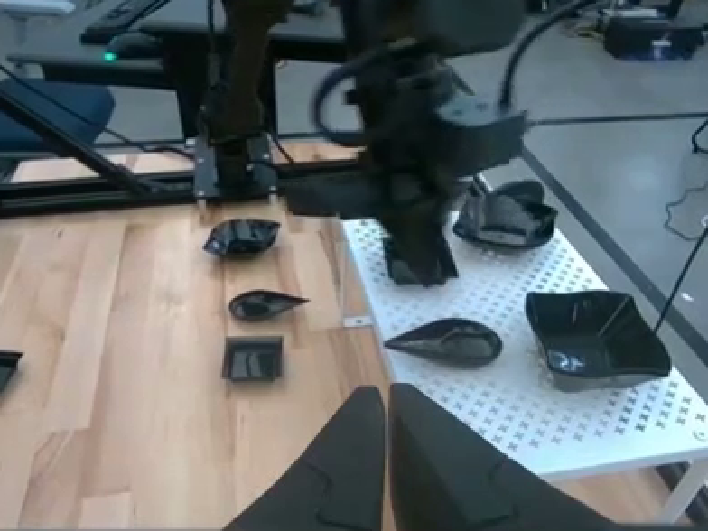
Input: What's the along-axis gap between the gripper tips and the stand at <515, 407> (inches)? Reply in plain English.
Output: The approach depth from the fingertips to the stand at <515, 407> is about 10.8 in.
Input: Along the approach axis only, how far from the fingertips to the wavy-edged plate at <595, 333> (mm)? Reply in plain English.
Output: Along the tool axis, the wavy-edged plate at <595, 333> sits beyond the tool tip by 312 mm.
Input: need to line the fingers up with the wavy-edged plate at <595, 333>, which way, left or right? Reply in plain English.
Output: With respect to the fingers, the wavy-edged plate at <595, 333> is located on the right.
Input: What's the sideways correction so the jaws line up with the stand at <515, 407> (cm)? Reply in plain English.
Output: To line the gripper up with the stand at <515, 407>, it needs to move 12.1 cm to the right.
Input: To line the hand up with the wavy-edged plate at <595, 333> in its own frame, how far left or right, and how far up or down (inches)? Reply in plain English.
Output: To center the wavy-edged plate at <595, 333> on the tool axis, the gripper moves 7.4 in to the right and 4.6 in down.
